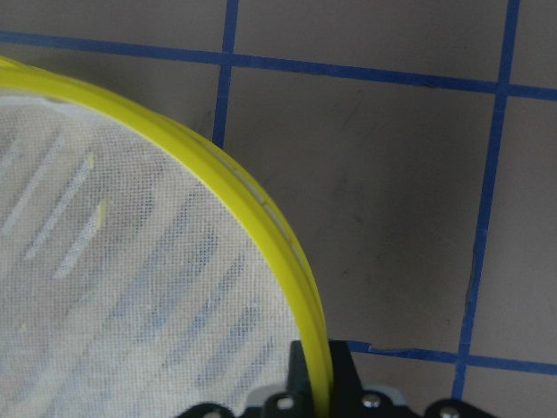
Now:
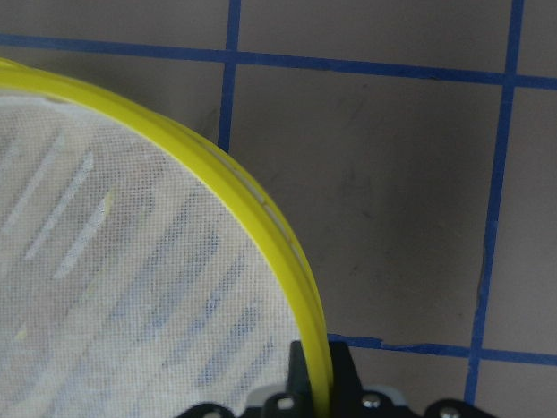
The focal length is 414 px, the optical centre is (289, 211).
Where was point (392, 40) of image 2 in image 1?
[387, 47]
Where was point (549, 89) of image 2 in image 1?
[541, 100]
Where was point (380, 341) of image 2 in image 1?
[368, 345]
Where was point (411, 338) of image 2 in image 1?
[399, 343]
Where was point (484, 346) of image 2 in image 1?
[470, 353]
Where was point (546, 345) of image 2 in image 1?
[533, 352]
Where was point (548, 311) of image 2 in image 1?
[535, 319]
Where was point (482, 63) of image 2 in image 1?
[475, 72]
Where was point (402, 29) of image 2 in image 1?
[397, 37]
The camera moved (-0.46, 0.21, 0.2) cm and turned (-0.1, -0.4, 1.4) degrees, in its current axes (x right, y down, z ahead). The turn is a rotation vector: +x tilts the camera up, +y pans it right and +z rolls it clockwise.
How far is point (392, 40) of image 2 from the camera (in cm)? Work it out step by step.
In image 1: (387, 47)
Lens distortion: small
Without the rotation = (387, 47) rotated by (0.1, 0.4, -1.4) degrees = (386, 44)
Shift in x = 386 - 392 = -6 px, too small to triangulate
Estimated depth ≈ 34.5 cm
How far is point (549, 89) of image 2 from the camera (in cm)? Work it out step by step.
In image 1: (541, 100)
Lens distortion: small
Without the rotation = (541, 100) rotated by (0.1, 0.4, -1.4) degrees = (542, 93)
Shift in x = 542 - 549 = -7 px, too small to triangulate
Estimated depth ≈ 34.4 cm
